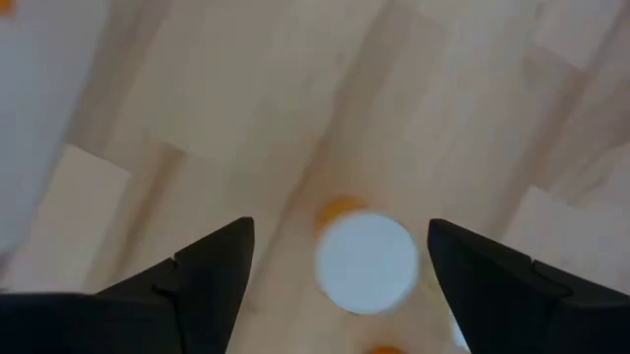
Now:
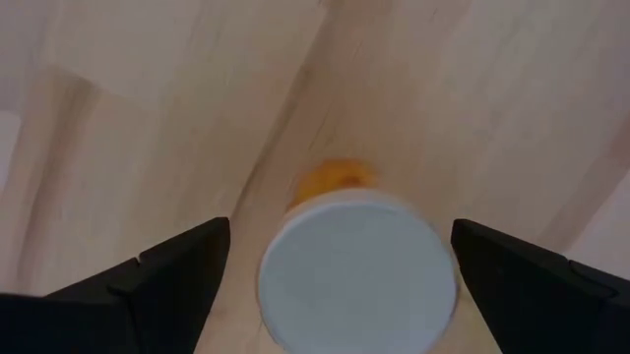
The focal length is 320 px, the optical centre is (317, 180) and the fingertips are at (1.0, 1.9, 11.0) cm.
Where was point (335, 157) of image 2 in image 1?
[341, 196]
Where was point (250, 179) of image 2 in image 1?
[286, 211]
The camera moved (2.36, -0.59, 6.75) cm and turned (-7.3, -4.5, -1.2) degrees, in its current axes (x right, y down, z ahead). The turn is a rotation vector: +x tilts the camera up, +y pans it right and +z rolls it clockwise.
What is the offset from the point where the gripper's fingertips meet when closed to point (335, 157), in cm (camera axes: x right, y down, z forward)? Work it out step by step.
Same point in image 1: (341, 196)
Lens distortion: small
Without the rotation = (341, 196) rotated by (7.3, 4.5, 1.2) degrees = (367, 156)
Parallax in x = 367 - 335 = 32 px
Pixels from centre = 367 - 317 = 50 px
Depth = (focal length · move right - pixels from centre · move ahead) / parallax = (320 · 2.36 - 50 · 6.75) / 32 = (755.2 - 337.5) / 32 = 417.7 / 32 = 13.1 cm
Right of the camera = (x - centre x) · depth / focal length = (335 - 317) · 13.1 / 320 = 0.7 cm
Down from the camera = (y - centre y) · depth / focal length = (157 - 180) · 13.1 / 320 = -0.9 cm
Offset = (right, down, depth) - fingertips = (0.7, -0.9, 13.1) - (1.0, 1.9, 11.0) = (-0.3, -2.8, 2.1) cm
Between the fingers? no
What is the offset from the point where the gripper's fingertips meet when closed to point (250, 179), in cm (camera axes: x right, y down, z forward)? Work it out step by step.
Same point in image 1: (286, 211)
Lens distortion: small
Without the rotation = (286, 211) rotated by (7.3, 4.5, 1.2) degrees = (311, 170)
Parallax in x = 311 - 250 = 61 px
Pixels from centre = 311 - 317 = -6 px
Depth = (focal length · move right - pixels from centre · move ahead) / parallax = (320 · 2.36 - (-6) · 6.75) / 61 = (755.2 - (-40.5)) / 61 = 795.7 / 61 = 13.0 cm
Right of the camera = (x - centre x) · depth / focal length = (250 - 317) · 13.0 / 320 = -2.7 cm
Down from the camera = (y - centre y) · depth / focal length = (179 - 180) · 13.0 / 320 = 0.0 cm
Offset = (right, down, depth) - fingertips = (-2.7, 0.0, 13.0) - (1.0, 1.9, 11.0) = (-3.7, -1.9, 2.0) cm
Between the fingers? no
